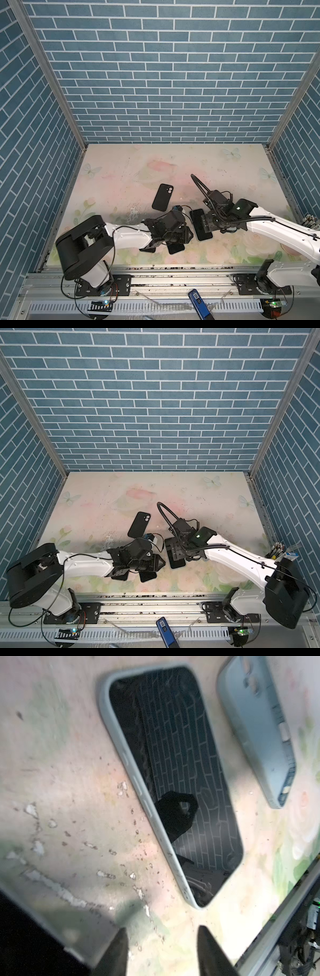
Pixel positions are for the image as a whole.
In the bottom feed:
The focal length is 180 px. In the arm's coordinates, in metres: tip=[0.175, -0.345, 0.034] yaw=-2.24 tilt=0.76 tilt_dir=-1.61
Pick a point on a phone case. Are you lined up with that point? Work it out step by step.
Phone case: at (128, 761)
Spot straight below the gripper: (137, 916)
Offset right in the image ≈ -0.008 m
Offset up in the image ≈ 0.086 m
Image right, in the arm's axes = (cos(yaw), sin(yaw)) = (cos(-2.24), sin(-2.24)) = (-0.620, -0.784)
Image up, in the arm's axes = (-sin(yaw), cos(yaw)) = (0.784, -0.620)
Move = offset right × image right + offset up × image up = -0.008 × (-0.620, -0.784) + 0.086 × (0.784, -0.620) = (0.072, -0.047) m
Target = tip + move = (0.175, -0.345) + (0.072, -0.047) = (0.247, -0.392) m
Distance to move = √(0.072² + (-0.047)²) = 0.086 m
Lined up (within 0.02 m)? 0.086 ≥ 0.02, so no
